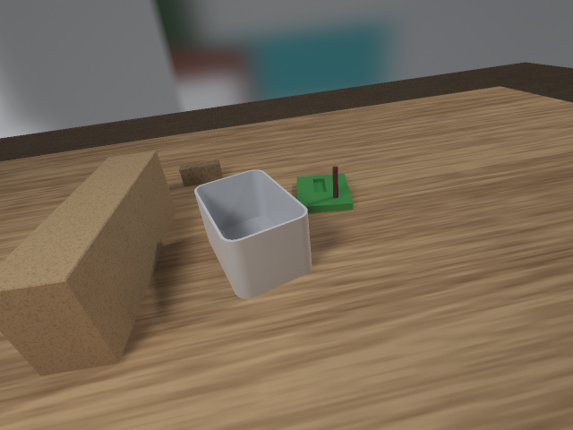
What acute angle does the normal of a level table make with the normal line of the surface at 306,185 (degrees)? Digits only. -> 0
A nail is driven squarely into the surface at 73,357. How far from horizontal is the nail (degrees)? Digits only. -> 0
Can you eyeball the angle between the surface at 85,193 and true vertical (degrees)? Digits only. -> 90
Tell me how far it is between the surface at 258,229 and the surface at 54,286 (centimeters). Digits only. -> 17.9
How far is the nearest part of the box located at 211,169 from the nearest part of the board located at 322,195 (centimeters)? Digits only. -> 10.7
